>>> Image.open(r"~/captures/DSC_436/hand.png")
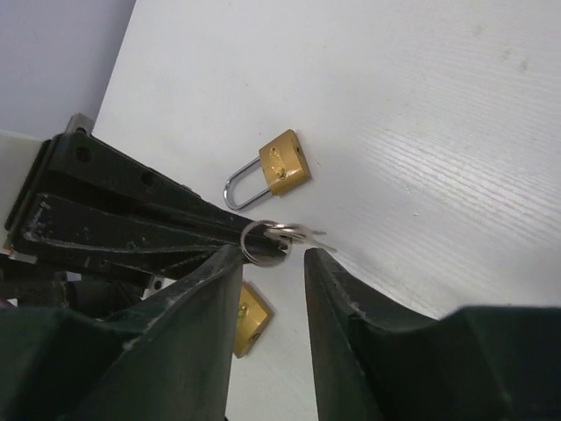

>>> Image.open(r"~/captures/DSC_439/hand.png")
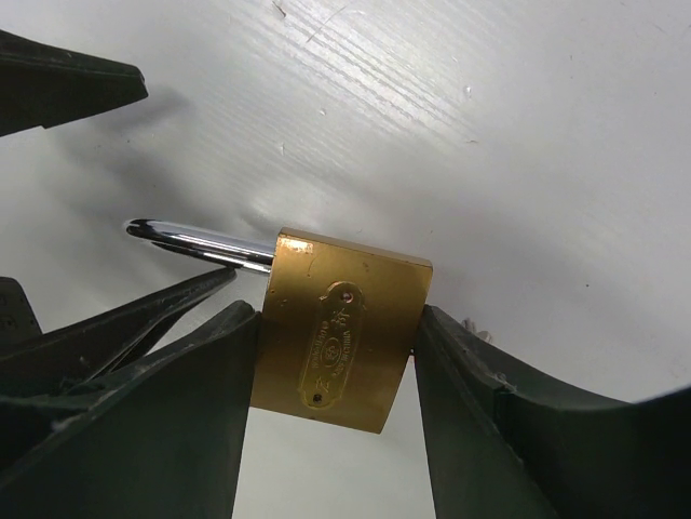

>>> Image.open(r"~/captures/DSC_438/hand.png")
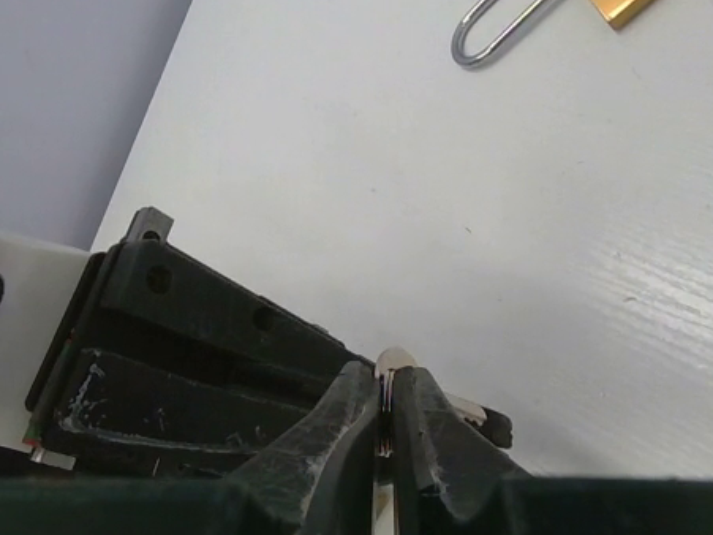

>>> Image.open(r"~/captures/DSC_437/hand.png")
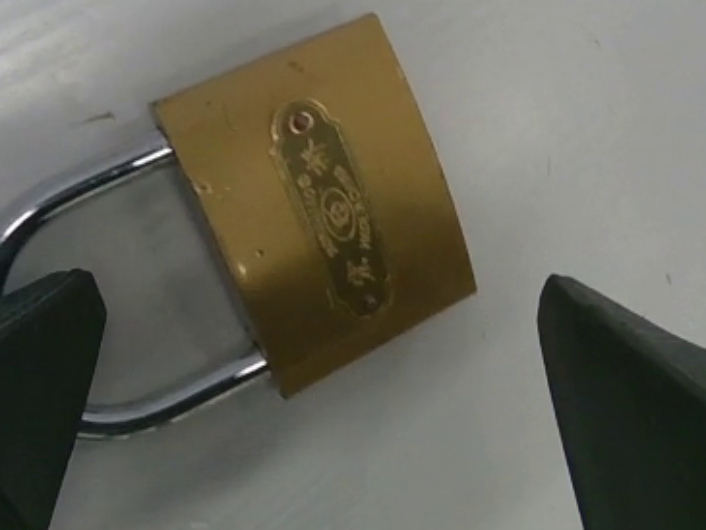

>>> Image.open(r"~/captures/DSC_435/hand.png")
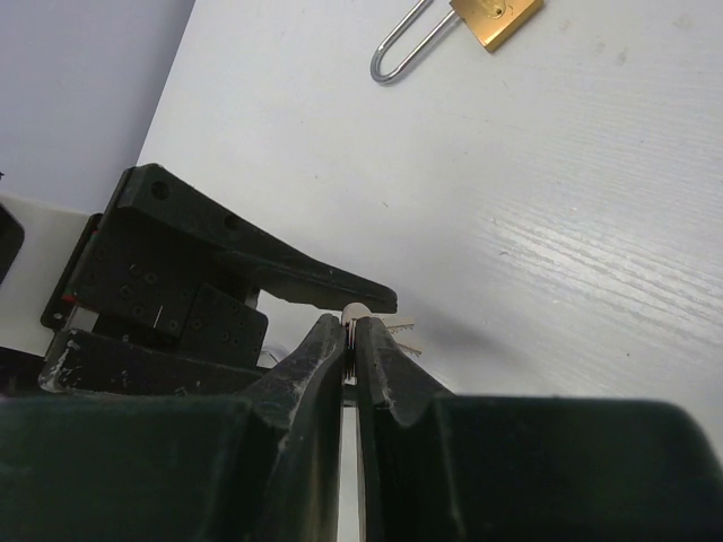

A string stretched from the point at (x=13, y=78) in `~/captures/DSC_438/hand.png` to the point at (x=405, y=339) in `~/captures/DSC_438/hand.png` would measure 54.4 centimetres.
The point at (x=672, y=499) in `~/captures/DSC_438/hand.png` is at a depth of 3.1 centimetres.
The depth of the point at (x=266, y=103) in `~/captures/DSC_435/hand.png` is 48.9 centimetres.
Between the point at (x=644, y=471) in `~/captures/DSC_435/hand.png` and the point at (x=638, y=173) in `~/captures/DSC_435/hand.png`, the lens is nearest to the point at (x=644, y=471) in `~/captures/DSC_435/hand.png`.
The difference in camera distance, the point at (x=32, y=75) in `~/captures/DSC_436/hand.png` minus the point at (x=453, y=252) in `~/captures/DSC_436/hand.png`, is 32.7 centimetres.
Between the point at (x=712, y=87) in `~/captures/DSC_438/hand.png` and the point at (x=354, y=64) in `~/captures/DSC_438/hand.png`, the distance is 27.0 centimetres.
